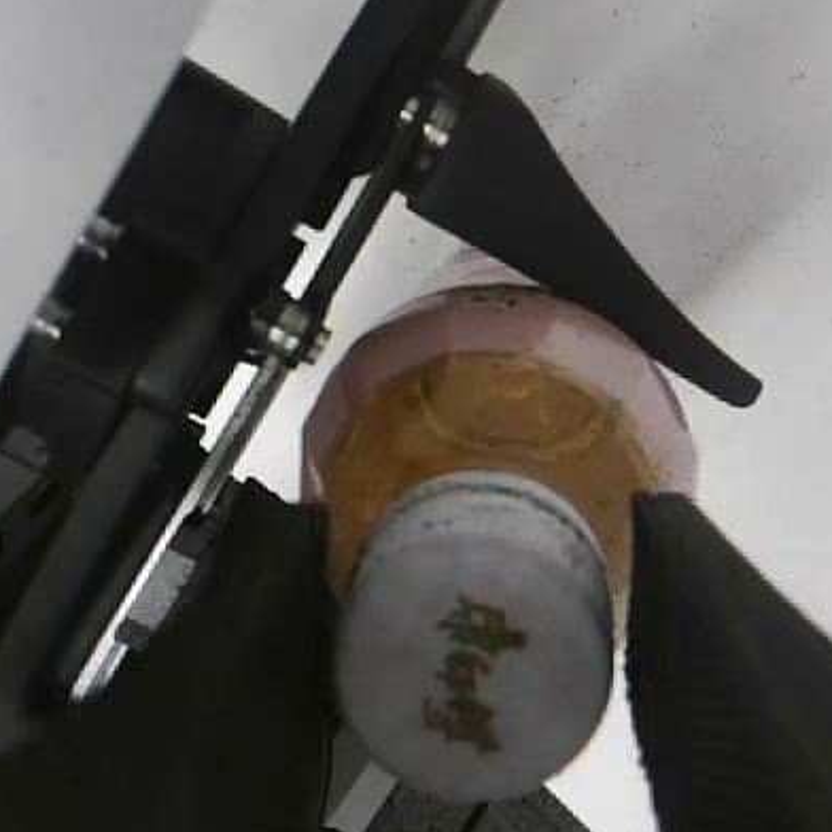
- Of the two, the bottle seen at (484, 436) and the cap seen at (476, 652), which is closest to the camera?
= cap
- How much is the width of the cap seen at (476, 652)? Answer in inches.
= 1.1
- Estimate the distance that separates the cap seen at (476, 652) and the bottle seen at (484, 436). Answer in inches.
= 1.5
